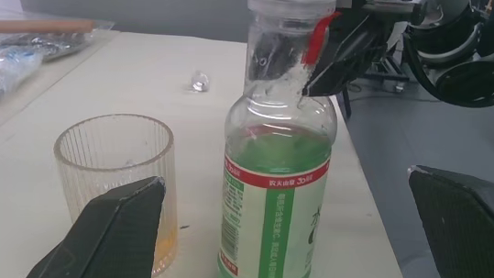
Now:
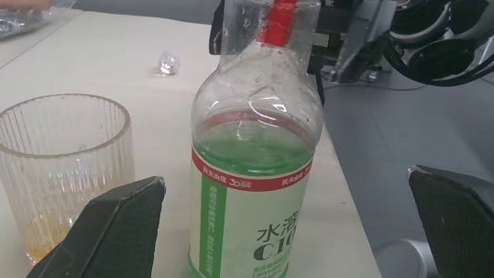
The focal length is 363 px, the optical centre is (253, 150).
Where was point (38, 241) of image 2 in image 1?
hidden
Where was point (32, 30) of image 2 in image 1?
[76, 52]
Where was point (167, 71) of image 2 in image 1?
[199, 88]
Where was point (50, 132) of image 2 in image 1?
[103, 148]
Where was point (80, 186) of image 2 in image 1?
hidden
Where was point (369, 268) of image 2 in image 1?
[393, 276]
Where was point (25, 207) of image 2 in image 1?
hidden
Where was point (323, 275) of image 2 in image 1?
out of view
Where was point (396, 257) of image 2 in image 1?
[422, 269]
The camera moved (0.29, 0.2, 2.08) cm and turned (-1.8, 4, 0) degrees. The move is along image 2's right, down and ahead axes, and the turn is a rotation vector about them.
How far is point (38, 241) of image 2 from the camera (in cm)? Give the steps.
In image 1: hidden, so can't triangulate
Depth by eye ≈ 19.4 cm
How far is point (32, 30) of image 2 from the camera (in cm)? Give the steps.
In image 1: (76, 52)
Lens distortion: small
Corrected for the turn = (76, 52) rotated by (1.8, -4, 0) degrees = (42, 36)
Shift in x = 42 − 32 = 10 px
Pixels from centre = 42 − 253 = -211 px
Depth = (focal length × move right − pixels from centre × move ahead) / shift = (363 × 0.29 − (-211) × 2.08) / 10 = (105.27 − (-438.88)) / 10 = 544.15 / 10 = 54.4 cm
